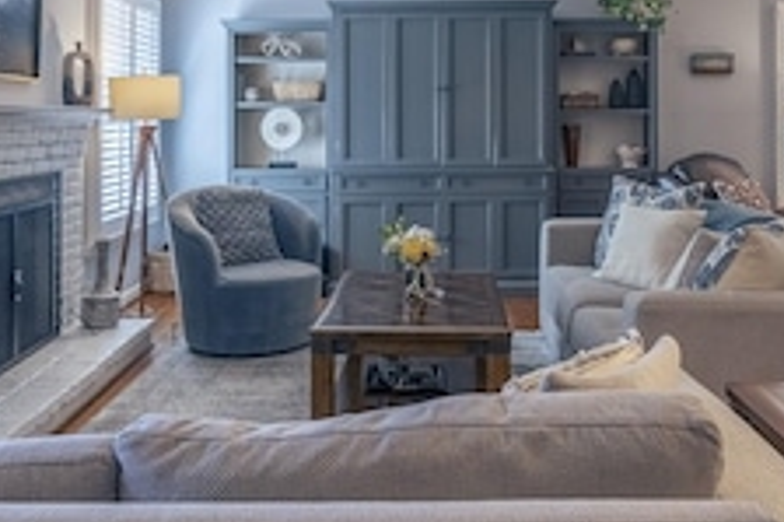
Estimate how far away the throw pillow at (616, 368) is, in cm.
157.3
